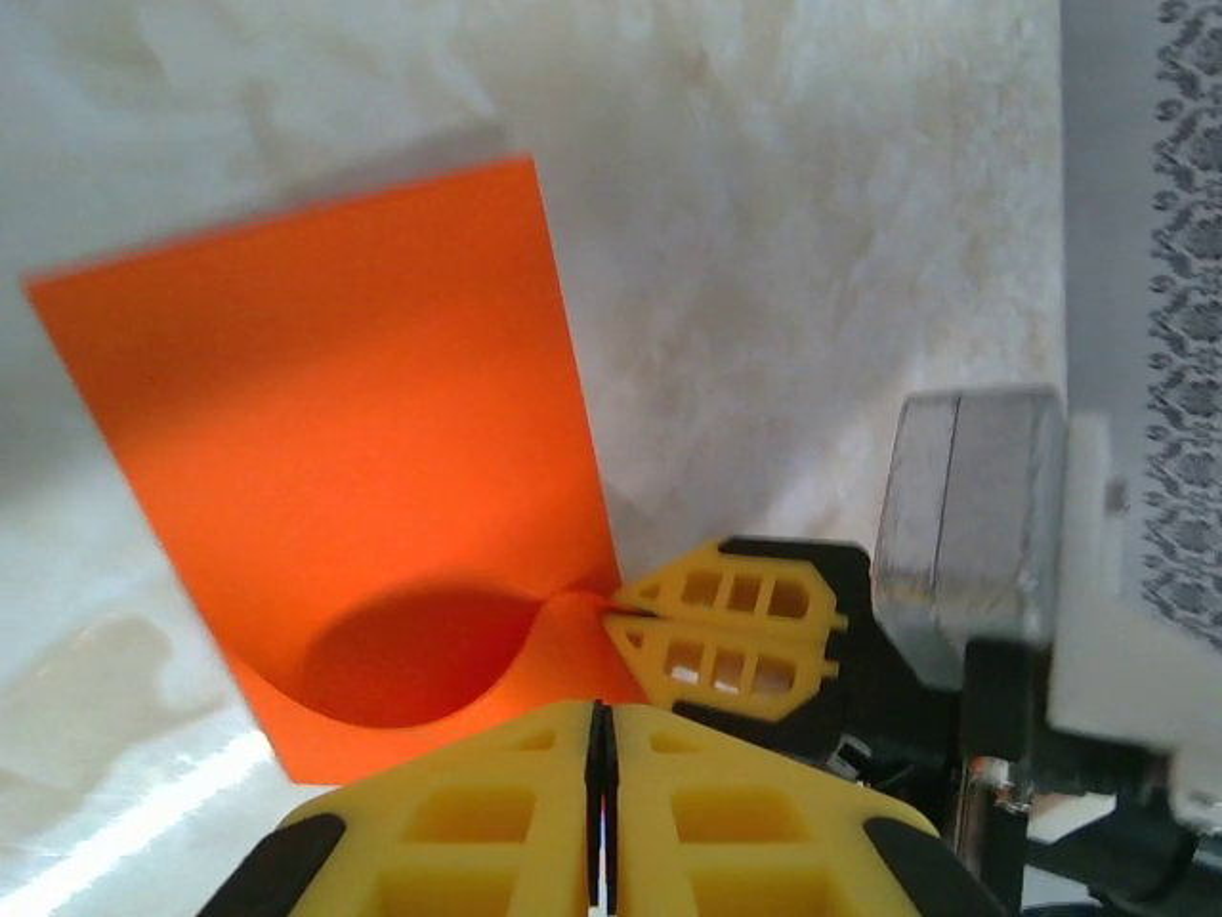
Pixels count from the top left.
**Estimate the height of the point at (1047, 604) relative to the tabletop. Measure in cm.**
11.7

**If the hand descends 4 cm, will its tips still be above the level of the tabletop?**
Yes

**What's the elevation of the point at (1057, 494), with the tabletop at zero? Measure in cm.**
11.5

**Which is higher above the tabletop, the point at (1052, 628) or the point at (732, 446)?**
point at (1052, 628)

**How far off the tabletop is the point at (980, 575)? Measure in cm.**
10.9

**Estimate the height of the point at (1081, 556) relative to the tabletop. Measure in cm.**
11.9

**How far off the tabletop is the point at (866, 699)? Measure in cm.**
7.6

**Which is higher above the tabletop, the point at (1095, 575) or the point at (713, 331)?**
point at (1095, 575)

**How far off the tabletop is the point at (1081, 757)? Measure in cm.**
11.9

